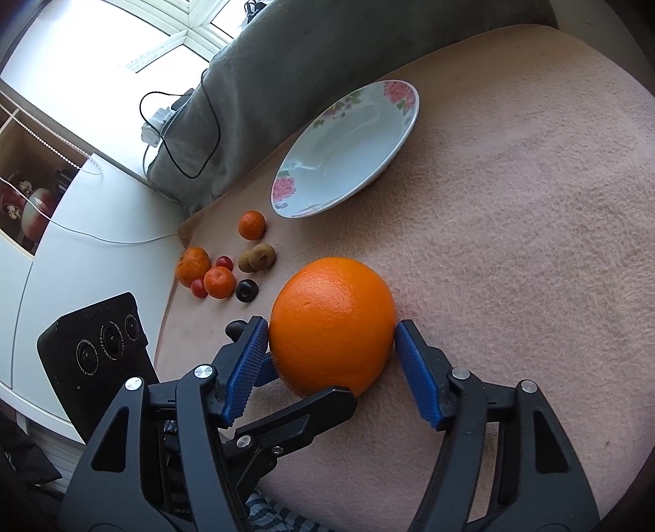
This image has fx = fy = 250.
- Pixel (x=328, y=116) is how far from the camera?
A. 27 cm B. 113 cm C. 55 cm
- A. 27 cm
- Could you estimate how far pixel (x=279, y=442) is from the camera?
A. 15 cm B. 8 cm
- B. 8 cm
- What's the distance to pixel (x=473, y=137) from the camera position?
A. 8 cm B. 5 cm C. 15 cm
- C. 15 cm
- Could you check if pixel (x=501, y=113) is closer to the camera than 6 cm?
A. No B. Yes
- A. No
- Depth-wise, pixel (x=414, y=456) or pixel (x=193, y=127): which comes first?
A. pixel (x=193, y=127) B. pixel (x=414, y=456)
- B. pixel (x=414, y=456)
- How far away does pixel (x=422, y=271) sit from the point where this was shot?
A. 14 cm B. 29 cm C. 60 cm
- A. 14 cm
